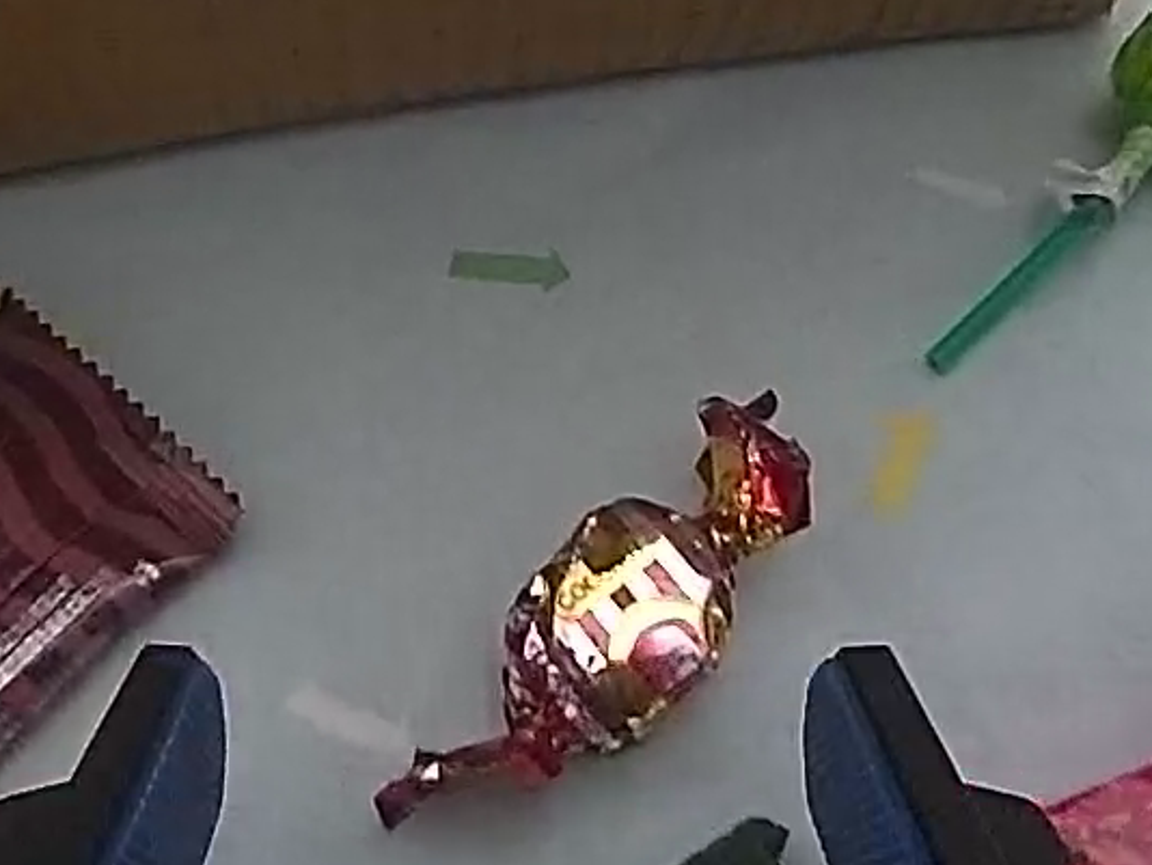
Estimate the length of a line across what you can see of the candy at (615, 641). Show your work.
Physical size ≈ 1.9 cm
Endpoints: (537, 575), (680, 697)
Size in pixels = √((680 - 537)² + (697 - 575)²) = 188 px
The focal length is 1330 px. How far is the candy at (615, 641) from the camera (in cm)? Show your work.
Depth = focal length · physical size / size in pixels = 1330 · 1.9 / 188 = 13.4 cm
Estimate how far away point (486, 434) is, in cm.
16.2
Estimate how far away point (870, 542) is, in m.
0.16
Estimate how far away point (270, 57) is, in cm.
17.1
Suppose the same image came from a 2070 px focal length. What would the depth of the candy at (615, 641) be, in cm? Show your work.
Depth = focal length · physical size / size in pixels = 2070 · 1.9 / 188 = 20.9 cm
